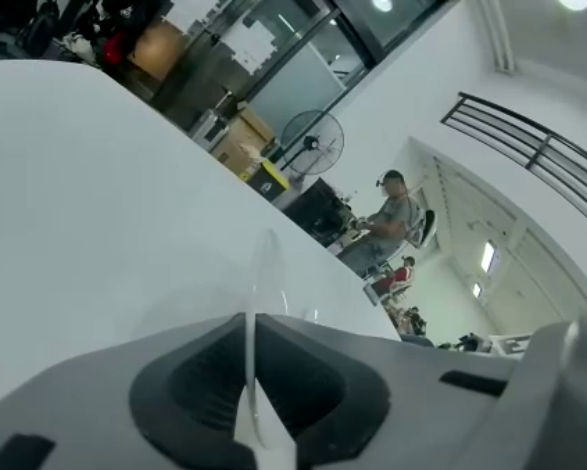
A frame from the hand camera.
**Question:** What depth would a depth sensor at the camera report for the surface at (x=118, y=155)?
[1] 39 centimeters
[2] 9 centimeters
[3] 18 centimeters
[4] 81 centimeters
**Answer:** 3

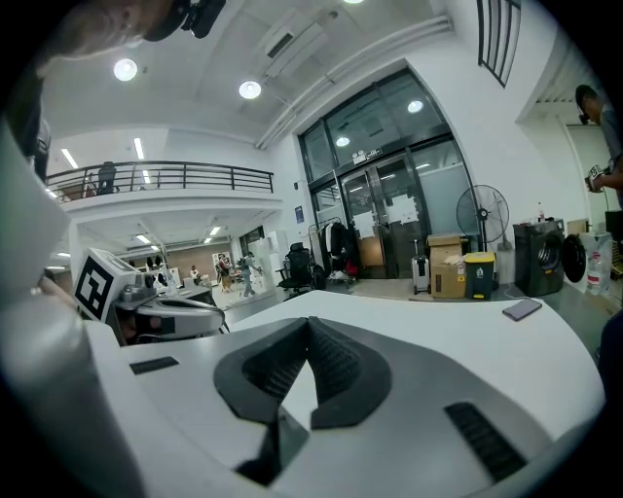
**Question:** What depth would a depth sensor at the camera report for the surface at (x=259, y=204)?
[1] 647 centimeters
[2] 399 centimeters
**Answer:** 2

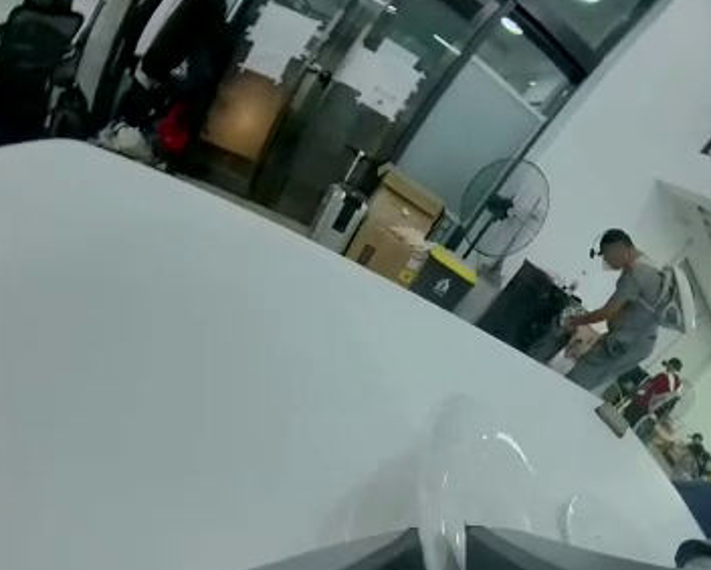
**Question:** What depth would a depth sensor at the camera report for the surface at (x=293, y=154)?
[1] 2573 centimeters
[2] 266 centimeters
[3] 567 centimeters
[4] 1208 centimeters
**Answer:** 2

